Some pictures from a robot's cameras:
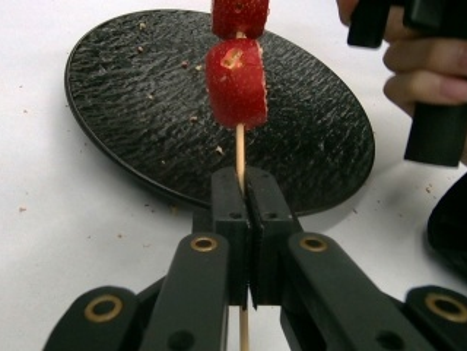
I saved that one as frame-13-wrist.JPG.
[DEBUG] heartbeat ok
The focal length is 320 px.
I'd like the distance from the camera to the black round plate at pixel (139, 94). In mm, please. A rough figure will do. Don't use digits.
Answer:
one hundred ninety-nine millimetres
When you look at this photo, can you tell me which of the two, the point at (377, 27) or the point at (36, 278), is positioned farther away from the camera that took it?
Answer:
the point at (377, 27)
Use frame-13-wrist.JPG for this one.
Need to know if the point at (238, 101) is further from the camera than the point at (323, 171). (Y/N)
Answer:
N
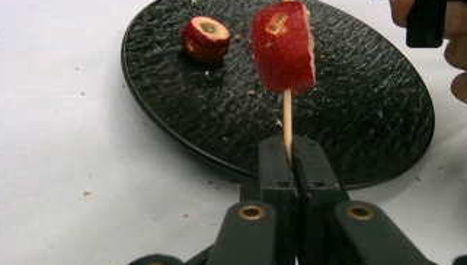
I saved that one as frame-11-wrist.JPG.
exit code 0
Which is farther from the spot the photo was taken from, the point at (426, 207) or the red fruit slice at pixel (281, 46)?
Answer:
the point at (426, 207)
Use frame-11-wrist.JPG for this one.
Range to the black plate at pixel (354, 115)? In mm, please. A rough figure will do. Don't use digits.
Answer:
two hundred three millimetres
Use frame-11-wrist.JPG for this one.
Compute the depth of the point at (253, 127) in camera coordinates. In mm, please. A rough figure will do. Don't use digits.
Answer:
one hundred eighty-one millimetres
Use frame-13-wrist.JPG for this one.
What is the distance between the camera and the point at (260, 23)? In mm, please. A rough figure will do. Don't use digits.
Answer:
one hundred two millimetres
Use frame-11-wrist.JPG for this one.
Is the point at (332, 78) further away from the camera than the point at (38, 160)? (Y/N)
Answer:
Y
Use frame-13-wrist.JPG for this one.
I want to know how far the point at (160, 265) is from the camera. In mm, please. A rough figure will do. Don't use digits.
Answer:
one hundred forty-five millimetres
